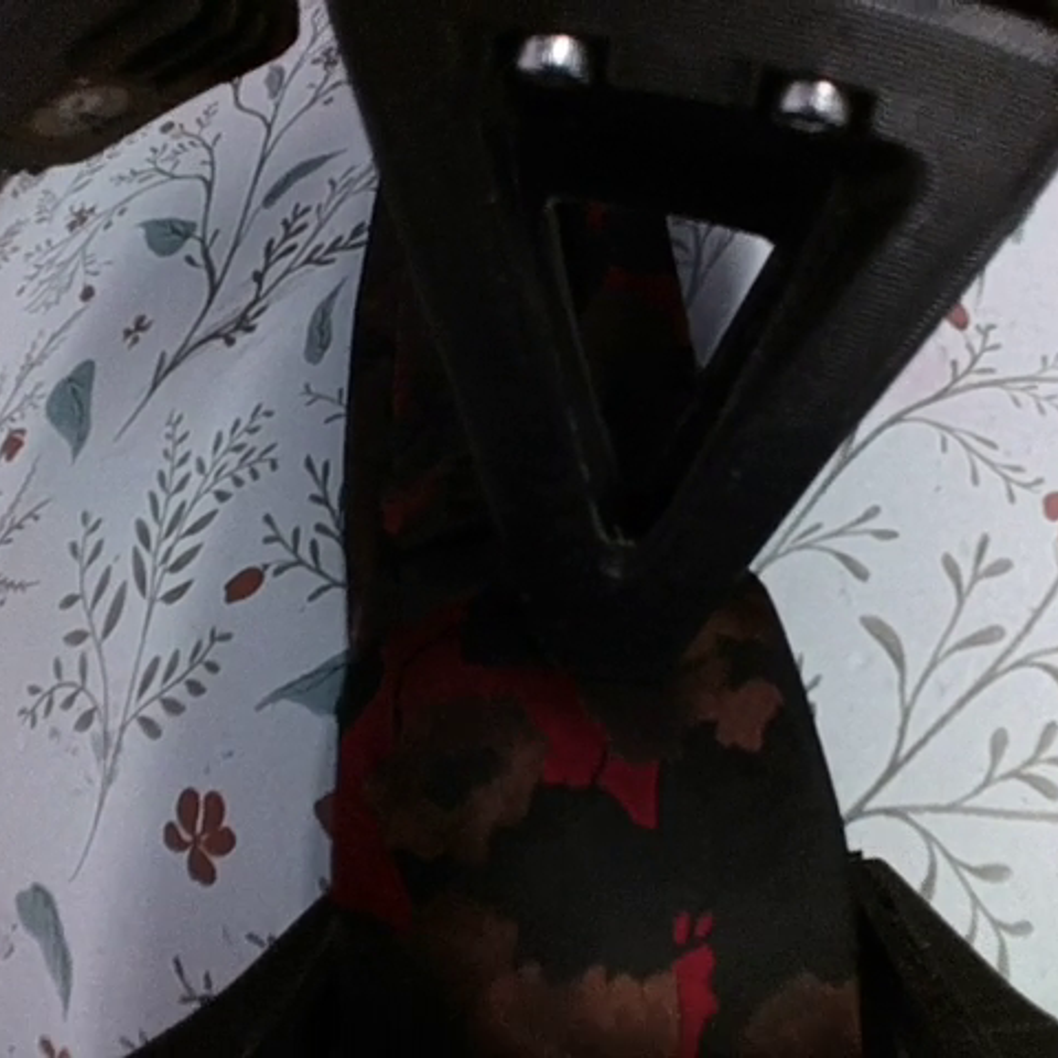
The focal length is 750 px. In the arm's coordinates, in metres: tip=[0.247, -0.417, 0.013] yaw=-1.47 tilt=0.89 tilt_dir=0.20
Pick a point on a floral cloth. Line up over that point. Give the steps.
Floral cloth: at (1052, 589)
Where the gripper would land: (619, 899)
Gap right in the image ≈ 0.072 m
Gap up in the image ≈ 0.044 m
Image right, in the arm's axes = (cos(yaw), sin(yaw)) = (cos(-1.47), sin(-1.47)) = (0.101, -0.995)
Image up, in the arm's axes = (-sin(yaw), cos(yaw)) = (0.995, 0.101)
Move = gap right × image right + gap up × image up = 0.072 × (0.101, -0.995) + 0.044 × (0.995, 0.101) = (0.051, -0.067) m
Target = tip + move = (0.247, -0.417) + (0.051, -0.067) = (0.298, -0.484) m
Distance to move = √(0.051² + (-0.067)²) = 0.084 m
Lined up before the move (within 0.02 m)? 0.084 ≥ 0.02, so no
